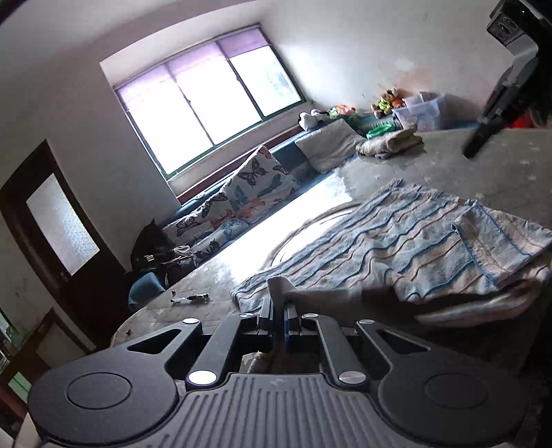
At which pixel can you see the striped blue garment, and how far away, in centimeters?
[407, 241], 31.3 centimeters

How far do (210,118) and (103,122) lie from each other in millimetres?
1347

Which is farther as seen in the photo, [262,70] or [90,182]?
[262,70]

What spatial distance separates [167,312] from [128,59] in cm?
274.2

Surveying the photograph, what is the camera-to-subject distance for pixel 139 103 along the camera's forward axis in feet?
7.68

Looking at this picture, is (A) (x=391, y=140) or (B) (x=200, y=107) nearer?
(A) (x=391, y=140)

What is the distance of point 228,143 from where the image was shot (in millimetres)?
2744

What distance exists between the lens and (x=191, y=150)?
8.988ft

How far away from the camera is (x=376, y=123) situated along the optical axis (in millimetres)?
2148

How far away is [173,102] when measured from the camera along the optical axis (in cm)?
250.5

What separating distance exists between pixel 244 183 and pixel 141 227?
0.99 metres

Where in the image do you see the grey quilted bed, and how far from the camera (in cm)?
(483, 165), 37.7 cm

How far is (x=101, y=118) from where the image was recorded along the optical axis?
1661mm

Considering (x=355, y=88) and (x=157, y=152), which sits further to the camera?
(x=157, y=152)

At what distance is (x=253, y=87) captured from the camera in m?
2.82

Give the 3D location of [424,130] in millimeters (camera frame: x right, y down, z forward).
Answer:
(1139, -868, 1638)

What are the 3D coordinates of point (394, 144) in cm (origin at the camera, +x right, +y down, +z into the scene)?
(34.1, -28.4, 66.5)

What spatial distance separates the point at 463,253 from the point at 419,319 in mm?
102

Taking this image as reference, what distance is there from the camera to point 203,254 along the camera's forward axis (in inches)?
70.01
